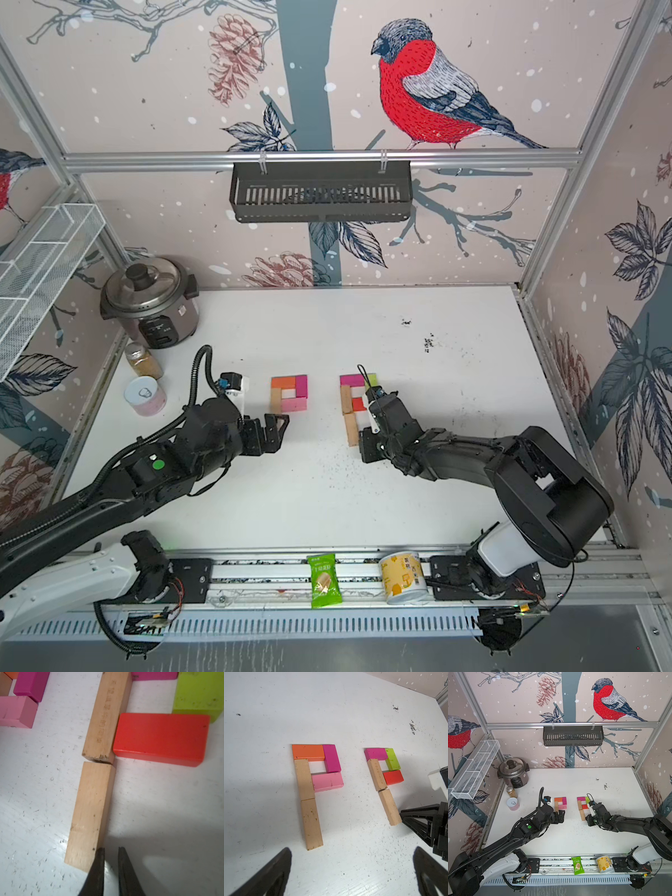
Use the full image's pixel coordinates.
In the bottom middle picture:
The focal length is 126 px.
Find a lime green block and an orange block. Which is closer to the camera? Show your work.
Lime green block: at (392, 759), depth ~ 34.1 cm
Orange block: at (308, 751), depth ~ 25.1 cm
Comparison: 25.1 < 34.1
Answer: orange block
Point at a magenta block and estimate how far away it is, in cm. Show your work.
Pixel: (331, 758)
Endpoints: (328, 744), (334, 772)
Size in the image = sqrt((334 - 328)**2 + (772 - 744)**2) = 29 px
True size ~ 6.2 cm
Depth = focal length * true size / size in the image = 126 * 6.2 / 29 = 26.9 cm
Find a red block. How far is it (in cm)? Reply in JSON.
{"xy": [393, 776], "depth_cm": 32.1}
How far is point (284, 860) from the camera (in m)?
0.09
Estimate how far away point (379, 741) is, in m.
0.37
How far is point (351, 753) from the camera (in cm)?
31.2
